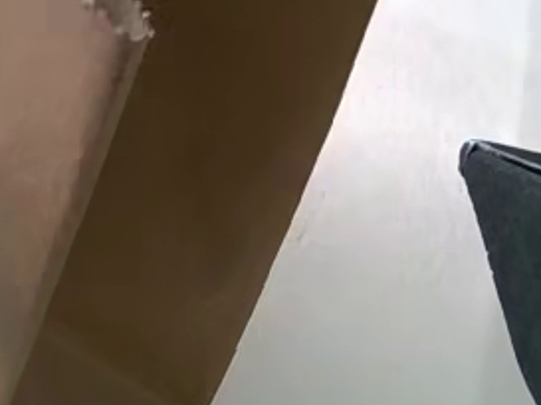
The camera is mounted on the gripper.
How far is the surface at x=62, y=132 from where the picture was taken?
roughly 3 in

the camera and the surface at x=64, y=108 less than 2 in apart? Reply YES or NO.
NO

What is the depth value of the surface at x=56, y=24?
roughly 3 in

